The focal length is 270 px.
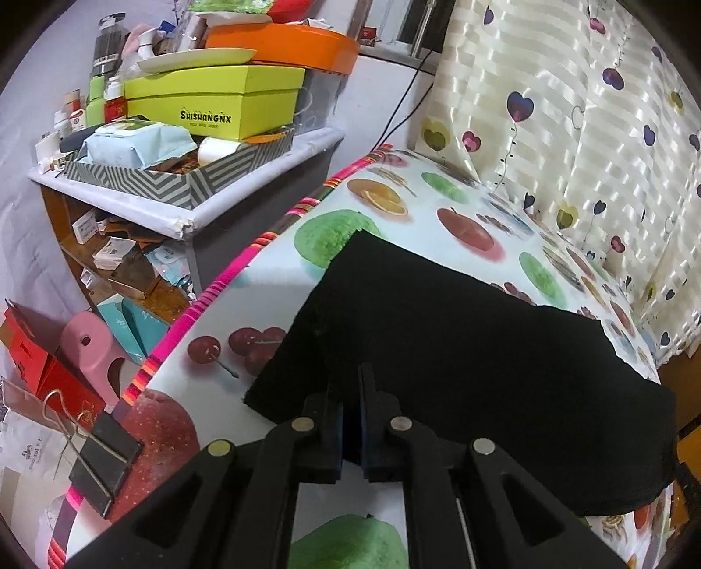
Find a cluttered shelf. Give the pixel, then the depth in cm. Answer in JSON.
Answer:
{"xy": [200, 210], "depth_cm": 21.4}

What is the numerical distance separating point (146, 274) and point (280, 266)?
0.443 metres

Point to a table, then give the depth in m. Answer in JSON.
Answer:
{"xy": [272, 280], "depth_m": 0.169}

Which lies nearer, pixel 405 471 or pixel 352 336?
pixel 405 471

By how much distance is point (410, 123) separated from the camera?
485 millimetres

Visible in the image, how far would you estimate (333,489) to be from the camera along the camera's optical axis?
0.099 meters

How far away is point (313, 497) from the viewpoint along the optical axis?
0.095 m

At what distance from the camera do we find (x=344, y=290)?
0.174 metres

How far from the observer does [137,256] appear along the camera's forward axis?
0.448 m

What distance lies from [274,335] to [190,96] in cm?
32.6

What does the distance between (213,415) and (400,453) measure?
88 millimetres

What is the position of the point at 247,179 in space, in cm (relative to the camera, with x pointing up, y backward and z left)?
(14.0, -27.2, 11.3)

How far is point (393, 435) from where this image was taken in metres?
0.072

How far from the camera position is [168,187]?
191 millimetres

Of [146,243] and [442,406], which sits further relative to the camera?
[146,243]

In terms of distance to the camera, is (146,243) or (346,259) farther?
(146,243)

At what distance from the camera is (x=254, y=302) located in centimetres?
15.5

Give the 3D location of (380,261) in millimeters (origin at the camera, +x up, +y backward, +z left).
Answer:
(30, -201, -26)

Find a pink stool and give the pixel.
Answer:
(92, 346)

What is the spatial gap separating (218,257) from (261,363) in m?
0.223

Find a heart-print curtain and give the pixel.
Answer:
(570, 131)
